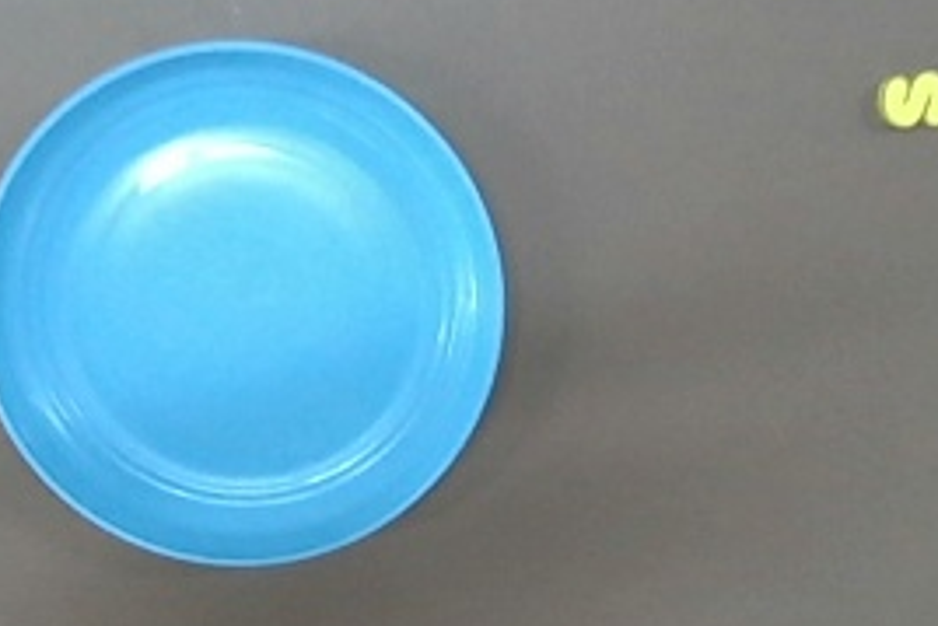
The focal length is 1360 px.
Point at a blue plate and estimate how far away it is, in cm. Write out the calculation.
Location: (236, 260)
Endpoints: (238, 43), (238, 564)
Size in the image = 564 - 43 = 521 px
Physical size ≈ 19.6 cm
Distance = focal length · physical size / size in the image = 1360 · 19.6 / 521 = 51.2 cm
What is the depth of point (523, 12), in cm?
51.3
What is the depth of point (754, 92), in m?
0.517
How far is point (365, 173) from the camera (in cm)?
51.2
